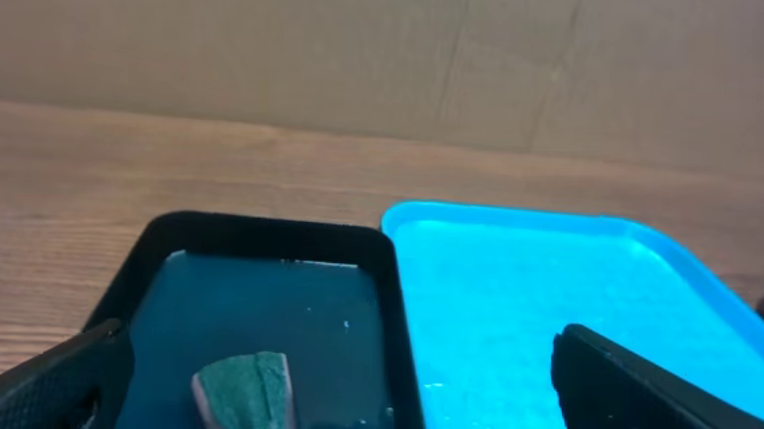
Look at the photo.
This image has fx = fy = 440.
1. How far is the black tray at pixel <233, 286> in front of your fingers, counting only the gripper's forward direction? A rough figure will do.
190 millimetres
2. How far is the light cyan plate at pixel <513, 273> in front of your fingers, counting only the gripper's forward direction? A rough figure will do.
241 millimetres
3. what's the side-to-side gap from the fingers to the black tray at pixel <233, 286>
A rough figure will do.
left by 83 millimetres
4. With respect to the gripper, is the light cyan plate at pixel <513, 273> located on the left or on the right?
right
